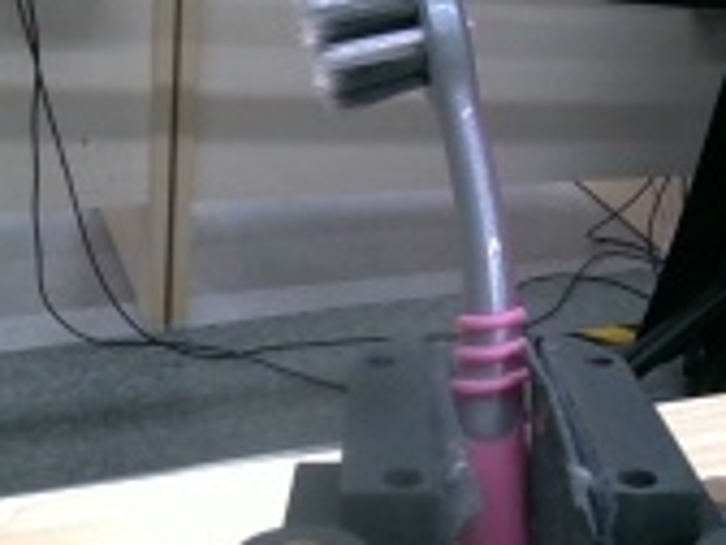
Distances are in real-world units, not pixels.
Can you measure the spot at pixel x=723, y=439 to the spot at pixel x=239, y=443?
1.01 m
Is it the toothbrush @ x=494, y=464 or the spot at pixel x=641, y=19 that's farther from the camera?
the spot at pixel x=641, y=19
Work out how far the spot at pixel x=581, y=127 is from the camera's viewpoint.
1.74 m
What depth would a depth sensor at the camera report for the spot at pixel x=54, y=391?
1.45 m
